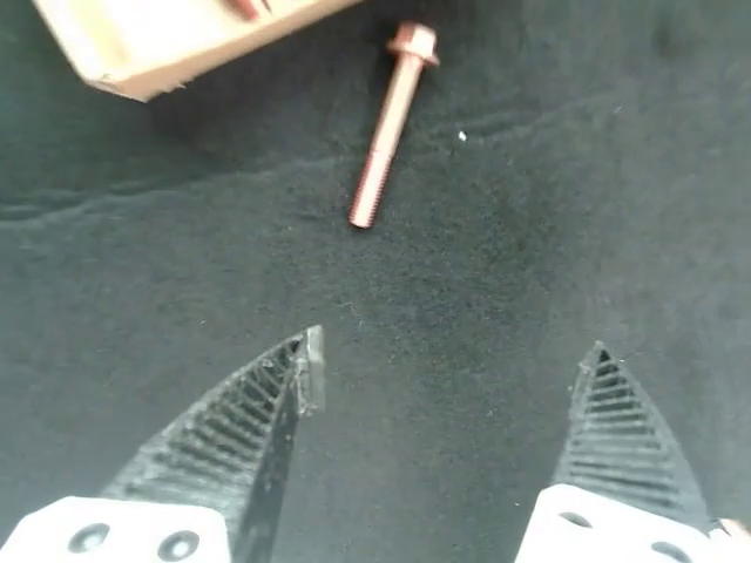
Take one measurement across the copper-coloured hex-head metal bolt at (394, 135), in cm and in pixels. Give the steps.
True size: about 6.0 cm
Opposite edges: (381, 196), (419, 24)
Apparent size = sqrt((419 - 381)^2 + (196 - 24)^2) = 176 px
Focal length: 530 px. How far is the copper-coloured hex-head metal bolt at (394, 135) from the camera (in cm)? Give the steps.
Distance = focal length * true size / apparent size = 530 * 6.0 / 176 = 18.1 cm
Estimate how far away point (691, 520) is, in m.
0.077
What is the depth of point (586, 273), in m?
0.213
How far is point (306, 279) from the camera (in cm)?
20.3
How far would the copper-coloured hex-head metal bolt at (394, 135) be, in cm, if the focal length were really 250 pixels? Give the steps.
Distance = focal length * true size / apparent size = 250 * 6.0 / 176 = 8.5 cm
